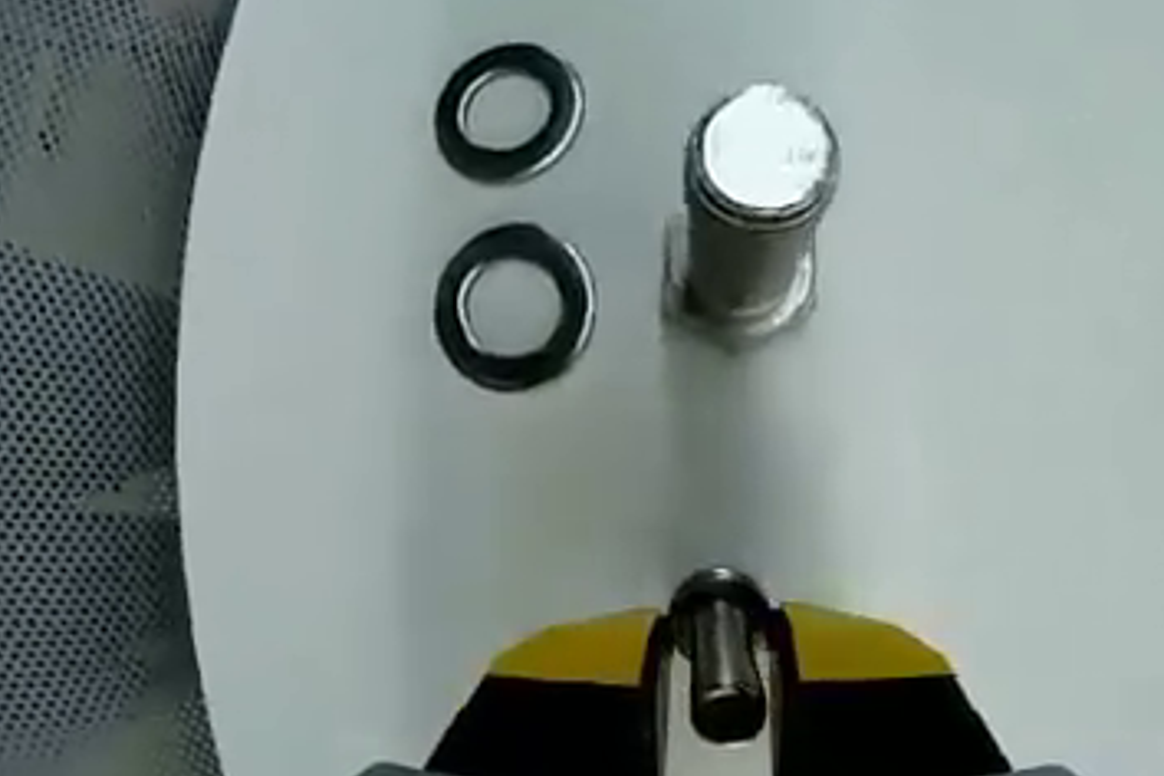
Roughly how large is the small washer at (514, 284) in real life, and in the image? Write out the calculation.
Real size ≈ 3.5 cm
Edges: (514, 225), (514, 389)
Apparent size = 389 - 225 = 164 px
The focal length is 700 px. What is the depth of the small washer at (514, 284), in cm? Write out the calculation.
Depth = focal length · real size / apparent size = 700 · 3.5 / 164 = 14.9 cm
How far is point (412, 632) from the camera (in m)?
0.134
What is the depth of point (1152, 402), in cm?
13.7
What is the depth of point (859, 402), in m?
0.140
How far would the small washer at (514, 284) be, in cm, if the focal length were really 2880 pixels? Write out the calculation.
Depth = focal length · real size / apparent size = 2880 · 3.5 / 164 = 61.5 cm
